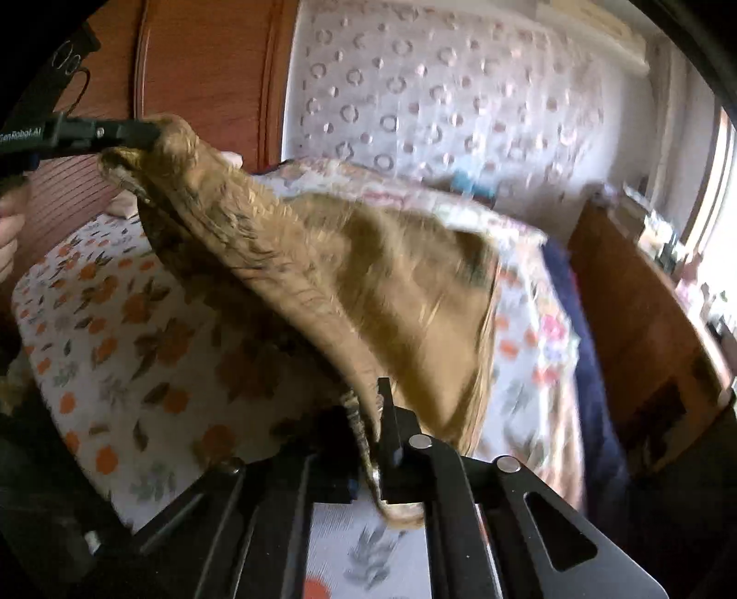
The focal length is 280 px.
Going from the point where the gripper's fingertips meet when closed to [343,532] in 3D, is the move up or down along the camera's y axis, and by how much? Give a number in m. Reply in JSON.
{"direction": "down", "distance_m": 0.084}

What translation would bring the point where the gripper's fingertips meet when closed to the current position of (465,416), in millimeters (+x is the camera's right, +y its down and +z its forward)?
(61, 27, 34)

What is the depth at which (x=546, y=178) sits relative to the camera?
1556mm

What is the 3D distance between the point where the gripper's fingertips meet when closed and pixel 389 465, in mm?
57

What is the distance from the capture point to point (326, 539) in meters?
0.121

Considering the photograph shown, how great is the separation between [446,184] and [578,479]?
1342 millimetres

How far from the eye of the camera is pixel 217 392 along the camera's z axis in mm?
166

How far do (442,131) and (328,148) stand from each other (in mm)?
893

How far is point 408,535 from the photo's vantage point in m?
0.127

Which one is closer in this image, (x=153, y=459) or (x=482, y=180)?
(x=153, y=459)

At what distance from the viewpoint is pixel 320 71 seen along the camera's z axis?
1.494 meters

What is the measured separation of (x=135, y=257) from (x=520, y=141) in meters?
2.111

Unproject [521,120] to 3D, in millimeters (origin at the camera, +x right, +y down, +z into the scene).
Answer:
(1029, -1289, 1364)

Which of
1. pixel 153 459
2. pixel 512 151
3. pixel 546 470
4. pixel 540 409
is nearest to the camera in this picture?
pixel 153 459

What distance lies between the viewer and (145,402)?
0.148 metres

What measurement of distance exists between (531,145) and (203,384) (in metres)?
2.148

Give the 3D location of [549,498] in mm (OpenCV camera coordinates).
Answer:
(47, 47, 51)

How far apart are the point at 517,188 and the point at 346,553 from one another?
2.185 m

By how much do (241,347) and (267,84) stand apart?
1.224 meters

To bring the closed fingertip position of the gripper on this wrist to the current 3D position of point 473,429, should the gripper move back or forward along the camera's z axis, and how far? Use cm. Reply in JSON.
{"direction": "forward", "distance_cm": 3.3}

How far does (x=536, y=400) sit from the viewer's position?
0.641 feet

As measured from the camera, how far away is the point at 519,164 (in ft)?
5.192

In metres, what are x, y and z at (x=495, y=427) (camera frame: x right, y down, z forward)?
(0.091, 0.080, 0.177)

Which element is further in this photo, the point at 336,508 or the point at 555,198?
the point at 555,198

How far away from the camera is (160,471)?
12.1cm

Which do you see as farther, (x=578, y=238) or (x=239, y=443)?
(x=578, y=238)

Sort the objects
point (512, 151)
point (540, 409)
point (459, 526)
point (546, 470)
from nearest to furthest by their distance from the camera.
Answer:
1. point (459, 526)
2. point (546, 470)
3. point (540, 409)
4. point (512, 151)
